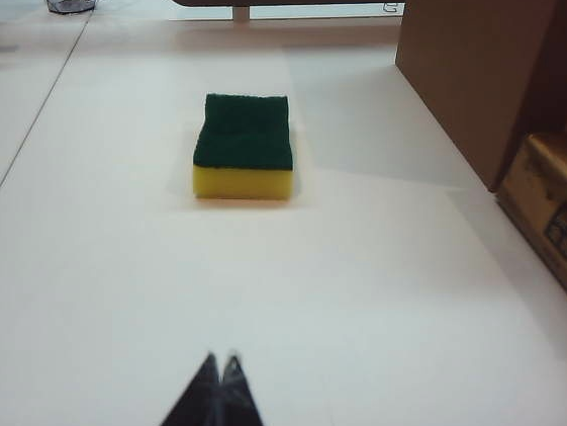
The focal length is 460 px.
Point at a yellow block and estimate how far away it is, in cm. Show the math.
Position in the image: (211, 182)
Endpoints: (193, 181), (291, 186)
Apparent size = sqrt((291 - 193)^2 + (186 - 181)^2) = 98 px
True size: about 6.9 cm
Distance = focal length * true size / apparent size = 460 * 6.9 / 98 = 32.4 cm
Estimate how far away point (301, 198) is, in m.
0.330
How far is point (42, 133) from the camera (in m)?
0.394
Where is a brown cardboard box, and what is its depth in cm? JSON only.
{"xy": [490, 51], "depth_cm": 32.7}
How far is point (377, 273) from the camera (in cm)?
27.5
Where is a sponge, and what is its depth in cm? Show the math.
Position in the image: (243, 160)
Endpoints: (196, 145), (290, 147)
Apparent size = sqrt((290 - 196)^2 + (147 - 145)^2) = 94 px
True size: about 6.8 cm
Distance = focal length * true size / apparent size = 460 * 6.8 / 94 = 33.3 cm
